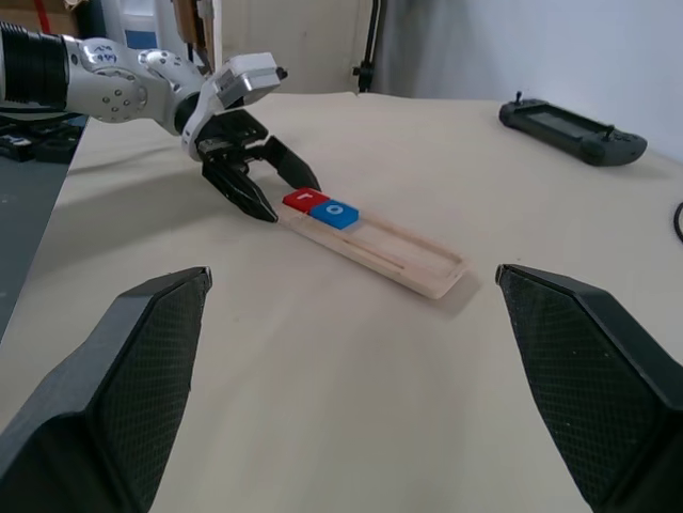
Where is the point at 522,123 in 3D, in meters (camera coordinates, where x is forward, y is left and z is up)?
(0.686, -0.307, 0.218)

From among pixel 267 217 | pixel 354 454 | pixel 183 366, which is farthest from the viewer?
pixel 267 217

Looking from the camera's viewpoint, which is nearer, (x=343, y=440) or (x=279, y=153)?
(x=343, y=440)

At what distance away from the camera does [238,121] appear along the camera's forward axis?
0.386m

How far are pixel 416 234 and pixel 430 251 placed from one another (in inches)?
0.85

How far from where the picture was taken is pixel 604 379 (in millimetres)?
66

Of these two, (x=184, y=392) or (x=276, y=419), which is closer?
(x=184, y=392)

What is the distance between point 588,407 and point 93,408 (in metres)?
0.076

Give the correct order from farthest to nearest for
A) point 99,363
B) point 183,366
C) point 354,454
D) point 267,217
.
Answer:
point 267,217, point 354,454, point 183,366, point 99,363

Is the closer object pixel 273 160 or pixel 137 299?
pixel 137 299

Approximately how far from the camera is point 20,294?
264 mm

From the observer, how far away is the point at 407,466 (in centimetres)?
18.7

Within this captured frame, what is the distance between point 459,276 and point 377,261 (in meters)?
0.062

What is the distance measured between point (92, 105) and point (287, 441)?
322 mm

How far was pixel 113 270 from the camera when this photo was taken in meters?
0.290

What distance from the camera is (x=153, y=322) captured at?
71mm

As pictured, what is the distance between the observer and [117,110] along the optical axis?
0.367 meters

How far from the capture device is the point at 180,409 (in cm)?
8.5

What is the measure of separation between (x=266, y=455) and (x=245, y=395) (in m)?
0.035

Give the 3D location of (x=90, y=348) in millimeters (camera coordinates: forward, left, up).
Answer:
(64, 38, -14)

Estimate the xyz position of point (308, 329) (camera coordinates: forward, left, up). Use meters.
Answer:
(0.254, 0.016, -0.044)

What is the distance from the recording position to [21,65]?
314 millimetres

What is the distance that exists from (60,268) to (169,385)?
263 mm
